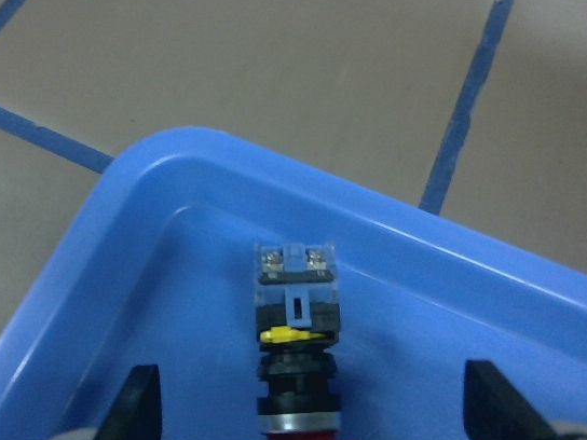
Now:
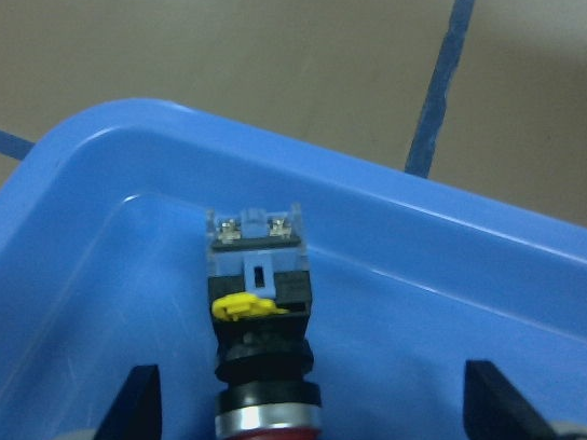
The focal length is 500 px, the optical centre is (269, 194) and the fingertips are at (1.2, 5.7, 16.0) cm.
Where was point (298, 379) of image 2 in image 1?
[324, 392]
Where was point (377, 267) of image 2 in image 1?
[395, 283]
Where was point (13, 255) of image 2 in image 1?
[92, 276]
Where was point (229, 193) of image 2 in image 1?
[271, 213]
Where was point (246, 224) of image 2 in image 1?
[288, 259]
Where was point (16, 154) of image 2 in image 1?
[79, 159]
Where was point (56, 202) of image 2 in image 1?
[124, 226]
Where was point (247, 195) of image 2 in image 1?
[288, 217]
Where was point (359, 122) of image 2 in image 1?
[388, 138]
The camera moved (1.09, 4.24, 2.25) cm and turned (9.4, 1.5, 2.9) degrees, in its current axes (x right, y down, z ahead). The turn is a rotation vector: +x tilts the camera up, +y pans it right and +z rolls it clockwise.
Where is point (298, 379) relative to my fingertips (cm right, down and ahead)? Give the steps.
Match in image 1: (324, 392)
Lens distortion: small
Corrected for the turn = (324, 392) rotated by (-9.4, -1.5, -2.9) degrees = (328, 491)
Disparity in y = 491 - 379 = 112 px
Pixels from centre = 491 - 194 = 297 px
Depth = (focal length * move down - pixels from centre * move ahead) / disparity = (500 * 4.24 - 297 * 2.25) / 112 = (2120 - 668.25) / 112 = 1451.75 / 112 = 13.0 cm
Right of the camera = (x - centre x) * depth / focal length = (298 - 269) * 13.0 / 500 = 0.8 cm
Down from the camera = (y - centre y) * depth / focal length = (379 - 194) * 13.0 / 500 = 4.8 cm
From the fingertips = (right, down, depth) - fingertips = (0.8, 4.8, 13.0) - (1.2, 5.7, 16.0) = (-0.4, -0.9, -3.0) cm
Would the fingertips close on that exact spot? maybe
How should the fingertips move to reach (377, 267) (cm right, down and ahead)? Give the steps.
Match in image 1: (395, 283)
Lens distortion: small
Corrected for the turn = (395, 283) rotated by (-9.4, -1.5, -2.9) degrees = (393, 364)
Disparity in y = 364 - 267 = 97 px
Pixels from centre = 364 - 194 = 170 px
Depth = (focal length * move down - pixels from centre * move ahead) / disparity = (500 * 4.24 - 170 * 2.25) / 97 = (2120 - 382.5) / 97 = 1737.5 / 97 = 17.9 cm
Right of the camera = (x - centre x) * depth / focal length = (377 - 269) * 17.9 / 500 = 3.9 cm
Down from the camera = (y - centre y) * depth / focal length = (267 - 194) * 17.9 / 500 = 2.6 cm
From the fingertips = (right, down, depth) - fingertips = (3.9, 2.6, 17.9) - (1.2, 5.7, 16.0) = (2.7, -3.1, 1.9) cm
Would the fingertips close on that exact spot? no
